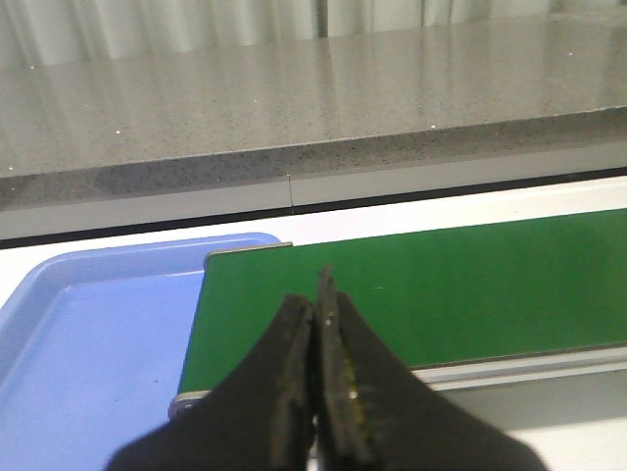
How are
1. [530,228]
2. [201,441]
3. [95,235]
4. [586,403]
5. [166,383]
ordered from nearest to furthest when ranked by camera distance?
[201,441] < [586,403] < [166,383] < [530,228] < [95,235]

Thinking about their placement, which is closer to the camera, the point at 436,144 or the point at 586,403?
the point at 586,403

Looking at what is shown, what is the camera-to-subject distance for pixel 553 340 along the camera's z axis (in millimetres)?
310

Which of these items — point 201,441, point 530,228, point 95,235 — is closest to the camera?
point 201,441

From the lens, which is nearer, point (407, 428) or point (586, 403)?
point (407, 428)

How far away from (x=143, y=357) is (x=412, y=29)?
93.9 cm

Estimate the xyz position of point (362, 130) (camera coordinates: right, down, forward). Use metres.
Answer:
(0.061, -0.104, 0.598)

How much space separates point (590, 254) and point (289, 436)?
1.252ft

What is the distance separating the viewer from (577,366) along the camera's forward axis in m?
0.308

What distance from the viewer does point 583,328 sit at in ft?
1.037

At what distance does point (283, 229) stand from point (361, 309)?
0.258m

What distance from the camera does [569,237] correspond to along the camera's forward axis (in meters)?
0.403

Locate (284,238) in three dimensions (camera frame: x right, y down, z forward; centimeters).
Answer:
(-3.6, 3.0, 57.4)

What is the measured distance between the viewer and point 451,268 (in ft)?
1.254

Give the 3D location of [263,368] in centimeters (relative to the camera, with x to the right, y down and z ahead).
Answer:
(-0.9, 2.6, 8.2)

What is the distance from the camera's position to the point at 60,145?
63.9 cm

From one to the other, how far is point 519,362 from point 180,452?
0.289 m

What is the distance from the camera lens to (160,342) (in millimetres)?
436

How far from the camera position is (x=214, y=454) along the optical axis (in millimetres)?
61

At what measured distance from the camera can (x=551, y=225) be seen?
421 mm

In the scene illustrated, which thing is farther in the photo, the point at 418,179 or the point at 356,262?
the point at 418,179

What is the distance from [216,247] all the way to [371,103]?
0.317 meters

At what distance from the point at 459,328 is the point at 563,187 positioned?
37.5 cm
